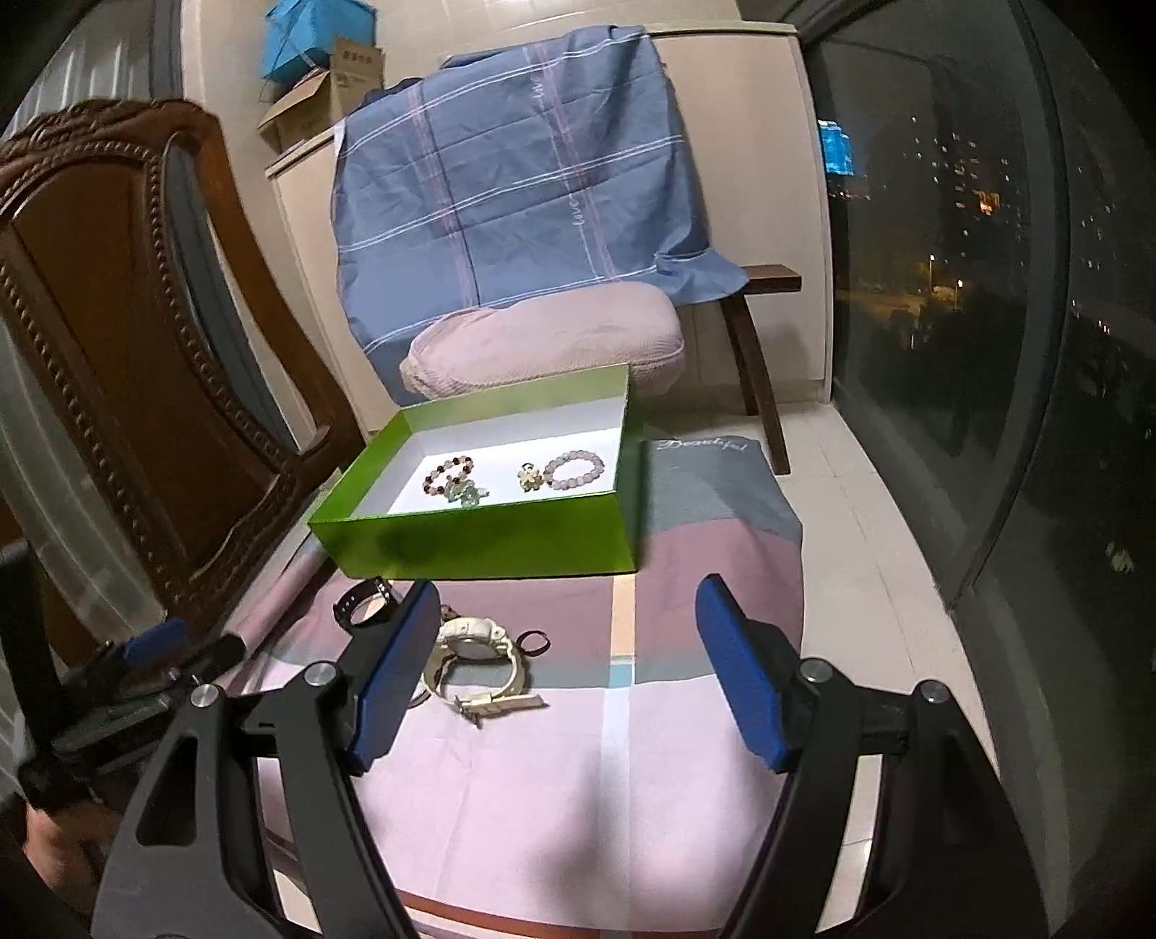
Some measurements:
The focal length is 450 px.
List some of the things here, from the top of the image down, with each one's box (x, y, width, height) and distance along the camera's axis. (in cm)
blue plaid cloth: [332, 27, 414, 375]; 90.7 cm
wooden chair: [720, 264, 82, 211]; 92.6 cm
pink cushion: [400, 282, 285, 117]; 53.3 cm
green box: [309, 365, 334, 214]; 31.4 cm
black ring: [333, 577, 64, 54]; 33.8 cm
white wristwatch: [411, 617, 134, 107]; 25.3 cm

